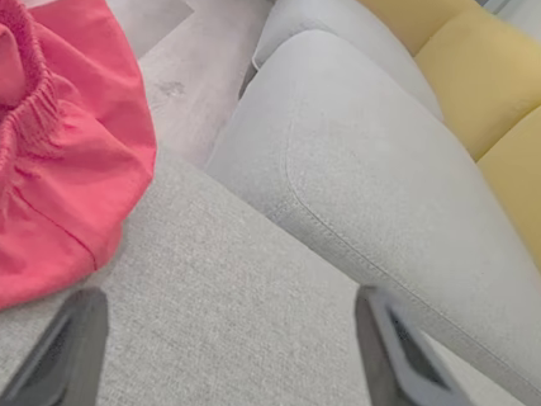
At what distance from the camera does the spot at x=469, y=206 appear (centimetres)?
99.5
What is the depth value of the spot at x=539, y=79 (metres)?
1.770
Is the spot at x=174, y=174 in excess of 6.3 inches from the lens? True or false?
True.
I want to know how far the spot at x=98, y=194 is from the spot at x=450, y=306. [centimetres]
51.2
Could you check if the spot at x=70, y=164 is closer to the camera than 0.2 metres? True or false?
False.
